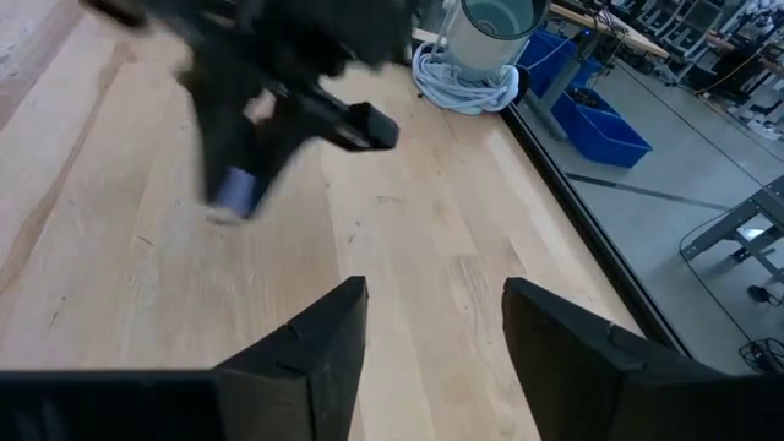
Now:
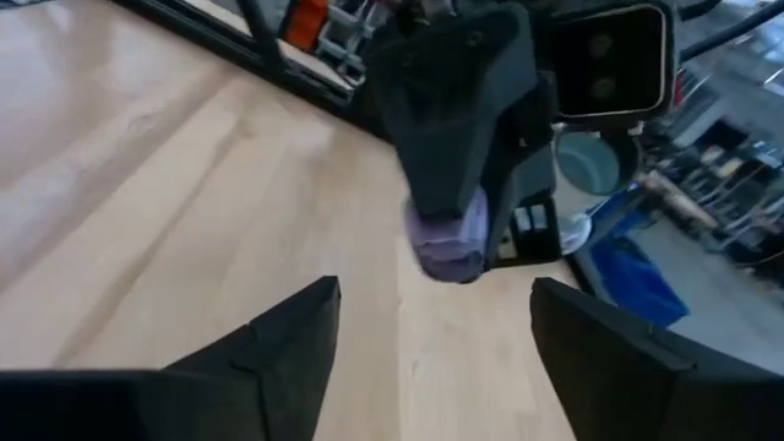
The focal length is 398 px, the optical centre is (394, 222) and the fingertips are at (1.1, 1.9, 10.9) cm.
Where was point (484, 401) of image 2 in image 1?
[423, 256]
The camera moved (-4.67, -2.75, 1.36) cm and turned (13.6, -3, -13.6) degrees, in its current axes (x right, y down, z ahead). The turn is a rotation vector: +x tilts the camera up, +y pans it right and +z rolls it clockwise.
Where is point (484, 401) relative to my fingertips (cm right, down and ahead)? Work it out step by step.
Same point in image 1: (423, 256)
Lens distortion: small
With the camera's turn undone = (423, 256) rotated by (-13.6, 3, 13.6) degrees = (425, 363)
Parallax in x = 425 - 484 = -59 px
Pixels from centre = 425 - 394 = 31 px
Depth = (focal length * move right - pixels from centre * move ahead) / parallax = (398 * (-4.67) - 31 * 1.36) / (-59) = (-1858.66 - 42.16) / (-59) = -1900.82 / (-59) = 32.2 cm
Right of the camera = (x - centre x) * depth / focal length = (484 - 394) * 32.2 / 398 = 7.3 cm
Down from the camera = (y - centre y) * depth / focal length = (401 - 222) * 32.2 / 398 = 14.5 cm
Offset = (right, down, depth) - fingertips = (7.3, 14.5, 32.2) - (1.1, 1.9, 10.9) = (6.2, 12.6, 21.3) cm
Between the fingers? no
